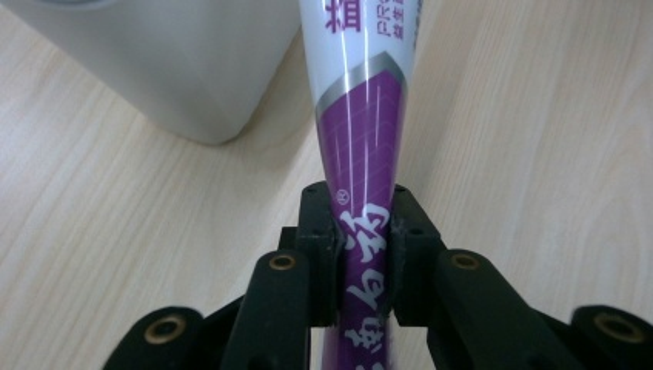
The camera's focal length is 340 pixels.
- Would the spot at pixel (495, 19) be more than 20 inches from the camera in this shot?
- nope
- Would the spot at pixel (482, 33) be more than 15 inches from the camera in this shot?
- nope
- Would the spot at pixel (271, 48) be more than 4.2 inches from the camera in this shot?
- yep
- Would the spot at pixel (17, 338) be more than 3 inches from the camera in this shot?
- yep
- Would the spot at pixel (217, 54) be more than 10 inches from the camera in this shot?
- nope
